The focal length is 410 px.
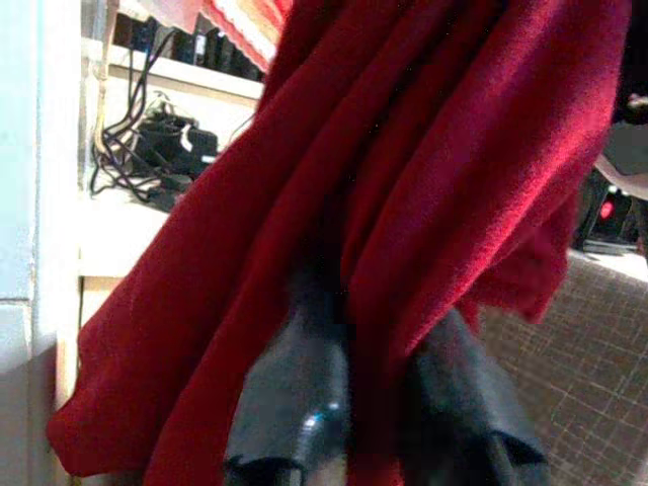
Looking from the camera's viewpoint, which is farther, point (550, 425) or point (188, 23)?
point (550, 425)

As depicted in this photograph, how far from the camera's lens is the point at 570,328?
501 millimetres

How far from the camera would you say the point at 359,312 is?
68mm

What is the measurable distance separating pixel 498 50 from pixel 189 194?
7.5 centimetres

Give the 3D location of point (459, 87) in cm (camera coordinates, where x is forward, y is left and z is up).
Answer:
(6.5, -2.1, 2.5)

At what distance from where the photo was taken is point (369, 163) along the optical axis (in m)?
0.077

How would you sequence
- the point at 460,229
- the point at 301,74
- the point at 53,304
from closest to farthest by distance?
the point at 460,229 < the point at 301,74 < the point at 53,304

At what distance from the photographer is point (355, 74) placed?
0.268ft

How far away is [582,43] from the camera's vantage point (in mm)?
64

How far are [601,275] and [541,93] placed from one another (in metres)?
0.524

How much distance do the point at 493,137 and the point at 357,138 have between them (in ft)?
0.081

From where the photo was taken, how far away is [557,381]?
0.495 metres

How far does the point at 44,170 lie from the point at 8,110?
0.099 ft

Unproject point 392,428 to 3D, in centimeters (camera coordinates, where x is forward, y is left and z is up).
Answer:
(6.8, -1.1, -3.0)

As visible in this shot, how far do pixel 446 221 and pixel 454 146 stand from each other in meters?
0.012

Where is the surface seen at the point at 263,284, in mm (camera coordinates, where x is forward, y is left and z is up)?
(90, 14, -9)

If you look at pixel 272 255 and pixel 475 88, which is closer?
pixel 475 88

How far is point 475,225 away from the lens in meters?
0.062

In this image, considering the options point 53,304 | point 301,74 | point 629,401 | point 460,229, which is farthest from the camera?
point 629,401

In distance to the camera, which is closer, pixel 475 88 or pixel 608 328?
pixel 475 88

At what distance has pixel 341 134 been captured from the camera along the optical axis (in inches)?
3.11

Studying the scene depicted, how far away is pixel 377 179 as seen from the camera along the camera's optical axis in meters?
0.073

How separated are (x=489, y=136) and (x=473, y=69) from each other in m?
0.011
